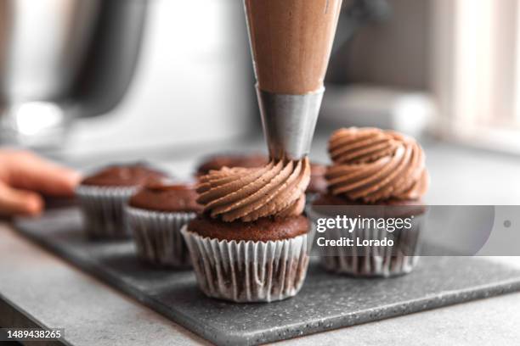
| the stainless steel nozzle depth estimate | 71.3cm |
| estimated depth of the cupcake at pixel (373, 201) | 77.3cm |
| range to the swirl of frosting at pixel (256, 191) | 71.6cm |
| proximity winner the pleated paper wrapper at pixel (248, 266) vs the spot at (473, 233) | The pleated paper wrapper at pixel (248, 266) |
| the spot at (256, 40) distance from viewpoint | 70.2cm |
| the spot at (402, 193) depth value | 77.4cm |
